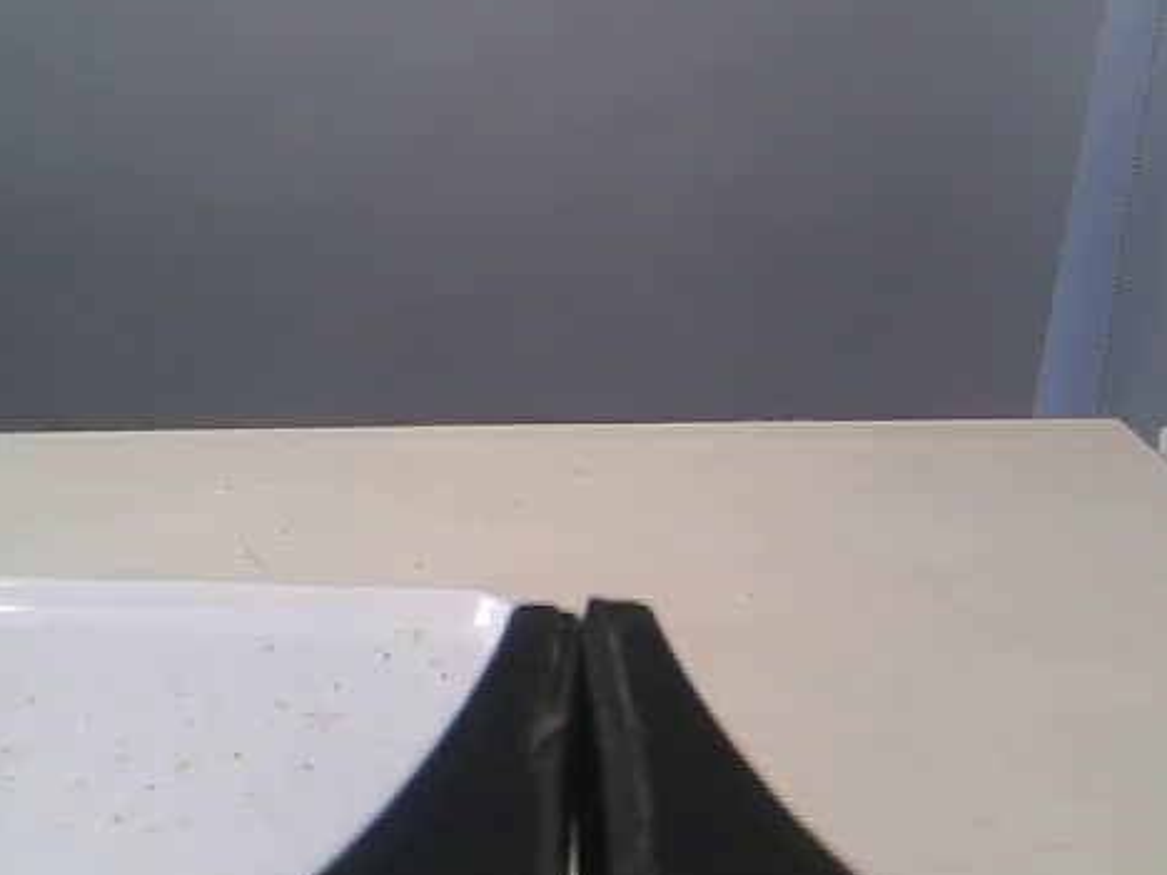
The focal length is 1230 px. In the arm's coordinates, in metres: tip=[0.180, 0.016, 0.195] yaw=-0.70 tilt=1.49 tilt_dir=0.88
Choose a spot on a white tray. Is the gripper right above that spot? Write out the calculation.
White tray: pixel (123, 764)
Spot straight below the gripper: below the image
Gap right in the image ≈ -0.166 m
Gap up in the image ≈ 0.248 m
Image right, in the arm's axes = (cos(yaw), sin(yaw)) = (cos(-0.70), sin(-0.70)) = (0.765, -0.644)
Image up, in the arm's axes = (-sin(yaw), cos(yaw)) = (0.644, 0.765)
Move = gap right × image right + gap up × image up = -0.166 × (0.765, -0.644) + 0.248 × (0.644, 0.765) = (0.033, 0.297) m
New position = tip + move = (0.180, 0.016) + (0.033, 0.297) = (0.213, 0.313) m
Length of the move = √(0.033² + 0.297²) = 0.299 m
Lined up (within 0.02 m)? 0.299 ≥ 0.02, so no
